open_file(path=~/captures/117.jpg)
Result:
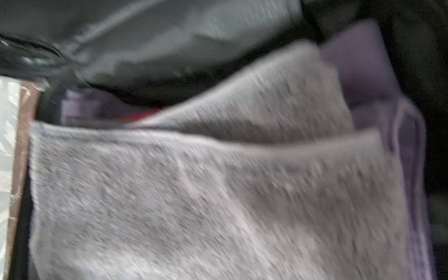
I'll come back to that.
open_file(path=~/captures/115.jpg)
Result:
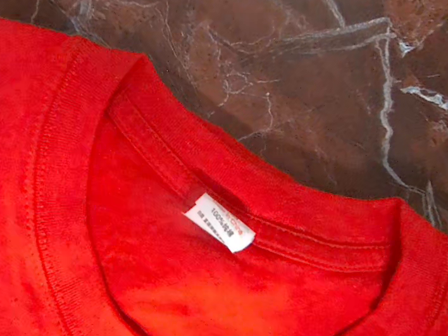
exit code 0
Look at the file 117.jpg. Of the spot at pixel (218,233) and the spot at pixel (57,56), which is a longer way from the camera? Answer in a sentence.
Out of the spot at pixel (218,233) and the spot at pixel (57,56), the one further from the camera is the spot at pixel (57,56).
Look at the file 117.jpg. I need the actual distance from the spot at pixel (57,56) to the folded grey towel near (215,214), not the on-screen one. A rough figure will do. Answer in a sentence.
The real-world distance between the spot at pixel (57,56) and the folded grey towel near (215,214) is approximately 25 centimetres.
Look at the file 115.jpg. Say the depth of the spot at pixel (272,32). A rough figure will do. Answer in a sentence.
The distance between the lens and the spot at pixel (272,32) is 21 centimetres.
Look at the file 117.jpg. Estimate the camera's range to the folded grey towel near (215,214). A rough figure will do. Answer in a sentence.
The distance between the lens and the folded grey towel near (215,214) is 16 centimetres.
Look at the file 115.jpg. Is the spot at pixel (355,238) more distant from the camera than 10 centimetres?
yes
